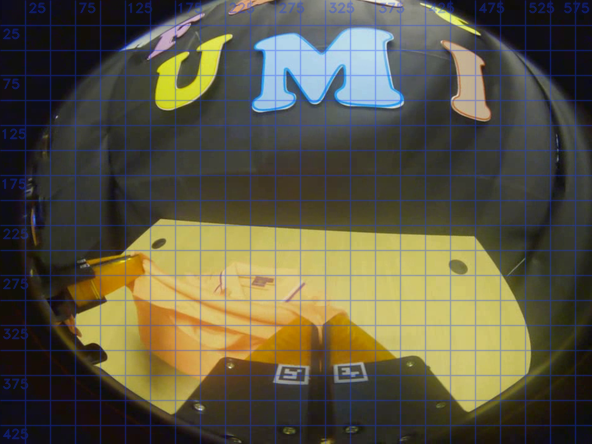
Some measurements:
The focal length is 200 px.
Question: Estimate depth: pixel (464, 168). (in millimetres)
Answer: Approximately 342 mm

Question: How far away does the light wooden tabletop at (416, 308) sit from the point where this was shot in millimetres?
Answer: Approximately 272 mm

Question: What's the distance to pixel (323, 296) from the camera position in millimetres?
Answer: Approximately 328 mm

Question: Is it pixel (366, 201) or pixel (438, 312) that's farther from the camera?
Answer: Pixel (366, 201)

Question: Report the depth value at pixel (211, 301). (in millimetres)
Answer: Approximately 187 mm

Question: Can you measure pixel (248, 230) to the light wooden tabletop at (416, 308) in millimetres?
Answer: Approximately 463 mm

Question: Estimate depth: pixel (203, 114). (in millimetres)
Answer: Approximately 427 mm

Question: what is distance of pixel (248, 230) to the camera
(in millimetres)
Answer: Approximately 541 mm

